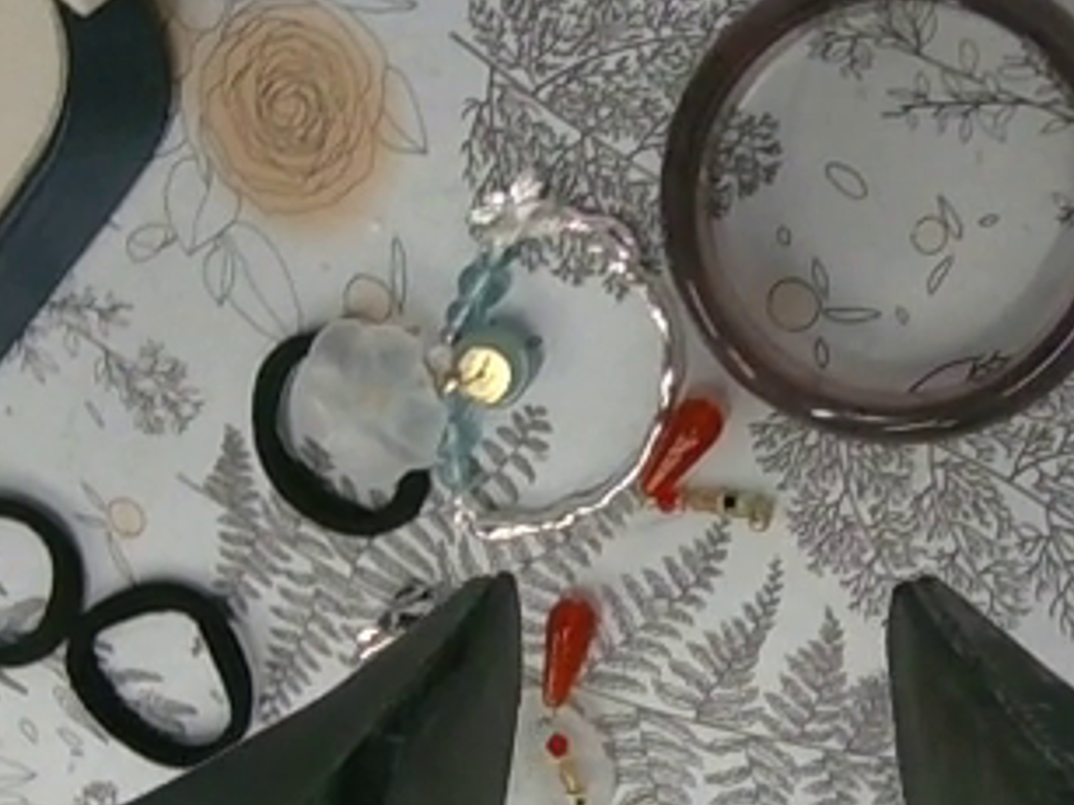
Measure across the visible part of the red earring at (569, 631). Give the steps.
Real size ≈ 2.1 cm
Opposite edges: (546, 702), (583, 592)
Size in pixels = √((583 - 546)² + (702 - 592)²) = 116 px
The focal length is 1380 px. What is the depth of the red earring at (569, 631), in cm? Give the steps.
Distance = focal length × real size / size in pixels = 1380 × 2.1 / 116 = 25.0 cm
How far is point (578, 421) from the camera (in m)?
0.25
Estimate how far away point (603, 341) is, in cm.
24.3
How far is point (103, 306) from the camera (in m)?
0.27
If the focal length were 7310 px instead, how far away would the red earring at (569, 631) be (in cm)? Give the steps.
Distance = focal length × real size / size in pixels = 7310 × 2.1 / 116 = 132.3 cm
